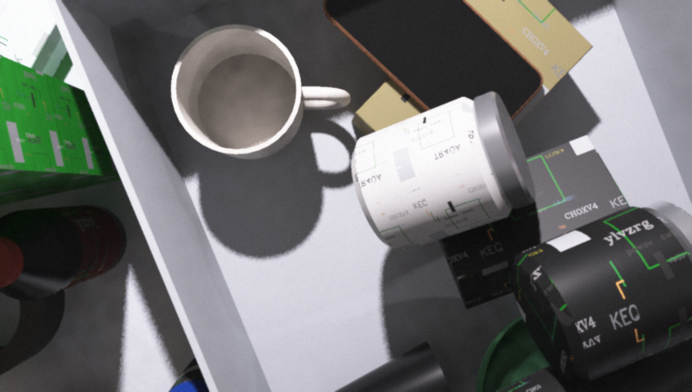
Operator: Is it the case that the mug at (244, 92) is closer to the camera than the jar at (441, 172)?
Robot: no
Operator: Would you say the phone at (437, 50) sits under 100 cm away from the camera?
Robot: yes
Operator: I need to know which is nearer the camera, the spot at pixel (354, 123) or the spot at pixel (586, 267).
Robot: spot at pixel (586, 267)
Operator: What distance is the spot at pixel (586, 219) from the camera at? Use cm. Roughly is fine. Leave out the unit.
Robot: 46
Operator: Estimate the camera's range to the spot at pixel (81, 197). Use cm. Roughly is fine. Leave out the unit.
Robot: 57
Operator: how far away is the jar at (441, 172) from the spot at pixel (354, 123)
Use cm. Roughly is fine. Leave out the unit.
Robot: 17
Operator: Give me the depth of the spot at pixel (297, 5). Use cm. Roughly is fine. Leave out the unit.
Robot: 57
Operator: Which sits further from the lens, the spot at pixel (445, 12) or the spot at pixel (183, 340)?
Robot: spot at pixel (183, 340)
